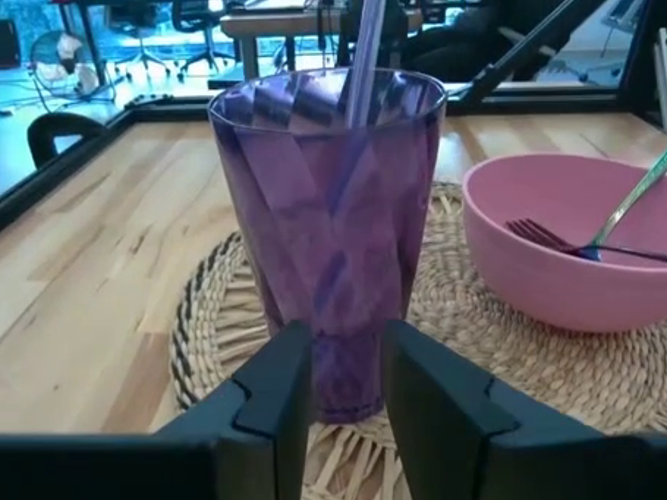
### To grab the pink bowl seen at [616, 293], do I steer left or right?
Right.

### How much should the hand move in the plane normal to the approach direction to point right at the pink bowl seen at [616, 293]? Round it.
15 centimeters right and 4 centimeters down.

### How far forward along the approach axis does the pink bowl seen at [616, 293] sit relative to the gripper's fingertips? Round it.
13 centimeters.

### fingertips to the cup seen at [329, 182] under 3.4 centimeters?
No.

